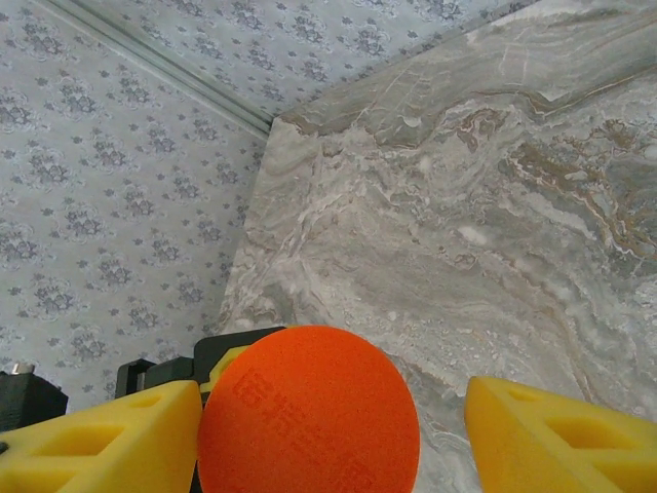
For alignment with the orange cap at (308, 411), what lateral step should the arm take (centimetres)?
left: 0.6 centimetres
